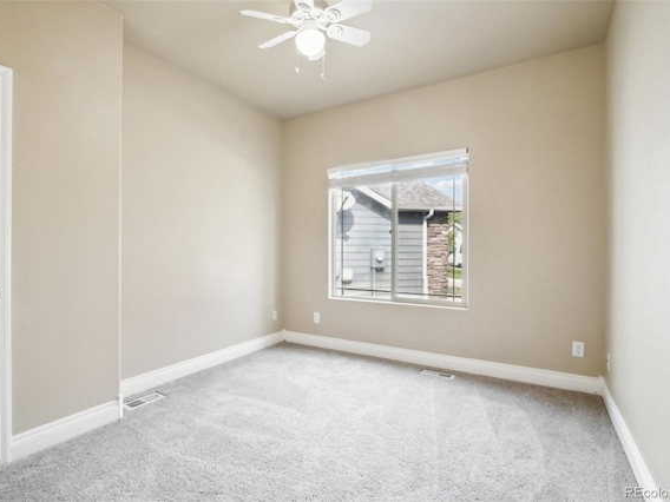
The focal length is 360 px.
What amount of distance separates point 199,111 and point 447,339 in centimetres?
321

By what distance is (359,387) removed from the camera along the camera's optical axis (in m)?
3.05

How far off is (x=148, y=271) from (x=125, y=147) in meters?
0.99

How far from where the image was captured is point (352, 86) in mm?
3592

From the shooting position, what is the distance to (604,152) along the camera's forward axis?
2.89 meters

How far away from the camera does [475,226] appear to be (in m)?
3.42

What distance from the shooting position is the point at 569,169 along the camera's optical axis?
3022mm

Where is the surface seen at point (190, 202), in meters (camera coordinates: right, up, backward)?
(-1.33, 0.45, -3.31)

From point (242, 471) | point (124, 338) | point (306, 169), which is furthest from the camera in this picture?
point (306, 169)

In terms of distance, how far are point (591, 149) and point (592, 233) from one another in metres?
0.67

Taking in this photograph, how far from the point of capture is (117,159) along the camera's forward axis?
8.06 feet

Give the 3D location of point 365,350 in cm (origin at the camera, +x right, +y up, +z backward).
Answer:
(32, -108, -398)

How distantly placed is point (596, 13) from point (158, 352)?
4.11 metres

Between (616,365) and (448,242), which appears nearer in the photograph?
(616,365)

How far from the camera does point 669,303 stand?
58.8 inches

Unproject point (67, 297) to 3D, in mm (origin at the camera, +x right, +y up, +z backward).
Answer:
(-1644, -286, -2188)

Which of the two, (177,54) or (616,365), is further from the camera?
(177,54)

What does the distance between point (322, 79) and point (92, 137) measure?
2.03 meters

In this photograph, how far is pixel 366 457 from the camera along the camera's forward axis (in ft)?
6.65

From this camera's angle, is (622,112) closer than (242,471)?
No

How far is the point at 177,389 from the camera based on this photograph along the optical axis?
293cm

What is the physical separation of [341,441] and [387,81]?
10.1 feet

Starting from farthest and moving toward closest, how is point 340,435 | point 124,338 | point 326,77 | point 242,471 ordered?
1. point 326,77
2. point 124,338
3. point 340,435
4. point 242,471
